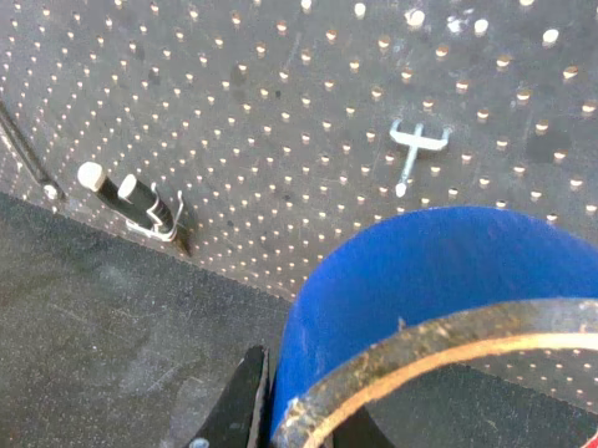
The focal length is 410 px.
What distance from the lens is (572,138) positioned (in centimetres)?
18.3

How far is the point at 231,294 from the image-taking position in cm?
41.5

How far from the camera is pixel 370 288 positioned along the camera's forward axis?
7.2 centimetres

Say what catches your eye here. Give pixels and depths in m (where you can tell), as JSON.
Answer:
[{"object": "worn metal band", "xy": [451, 335]}, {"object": "bare hook", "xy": [414, 143], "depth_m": 0.215}, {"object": "pegboard", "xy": [265, 75], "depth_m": 0.223}]

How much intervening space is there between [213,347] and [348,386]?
34.7cm

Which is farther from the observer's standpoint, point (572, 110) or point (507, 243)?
point (572, 110)

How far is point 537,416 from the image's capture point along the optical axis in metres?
0.33

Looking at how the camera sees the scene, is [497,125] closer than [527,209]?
Yes

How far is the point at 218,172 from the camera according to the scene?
30.3cm

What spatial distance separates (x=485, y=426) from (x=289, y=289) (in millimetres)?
198

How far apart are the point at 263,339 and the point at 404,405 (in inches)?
5.37

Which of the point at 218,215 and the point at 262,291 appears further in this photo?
the point at 262,291

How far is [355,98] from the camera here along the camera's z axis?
212mm

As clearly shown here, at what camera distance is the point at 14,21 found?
10.78 inches

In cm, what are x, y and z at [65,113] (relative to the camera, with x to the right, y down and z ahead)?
(-19.1, -9.0, 32.7)

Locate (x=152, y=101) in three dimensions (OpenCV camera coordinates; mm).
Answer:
(-100, -83, 274)

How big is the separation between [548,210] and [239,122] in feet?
0.59

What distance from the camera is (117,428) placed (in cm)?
34.5
